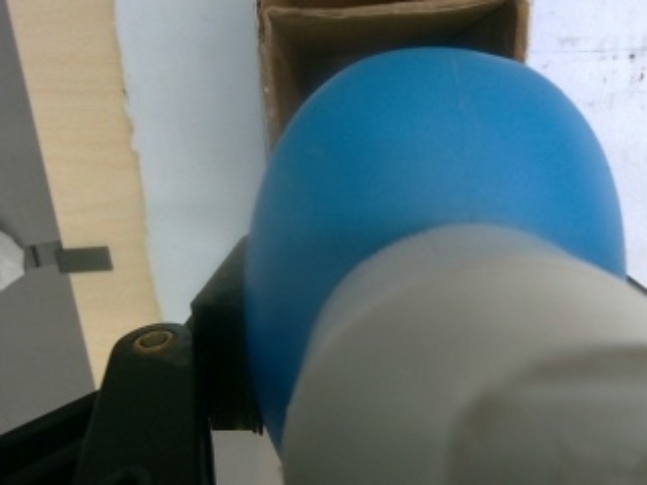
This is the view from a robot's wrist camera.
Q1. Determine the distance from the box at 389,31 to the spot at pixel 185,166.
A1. Approximately 213 millimetres

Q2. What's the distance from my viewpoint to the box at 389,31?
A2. Approximately 187 millimetres

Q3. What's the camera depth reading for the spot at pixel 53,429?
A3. Approximately 83 millimetres

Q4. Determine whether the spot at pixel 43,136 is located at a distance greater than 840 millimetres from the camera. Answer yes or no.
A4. No

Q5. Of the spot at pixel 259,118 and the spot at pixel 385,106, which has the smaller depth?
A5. The spot at pixel 385,106

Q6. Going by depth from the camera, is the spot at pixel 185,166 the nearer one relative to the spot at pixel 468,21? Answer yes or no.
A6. No

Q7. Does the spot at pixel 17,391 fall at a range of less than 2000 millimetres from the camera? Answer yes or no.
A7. Yes

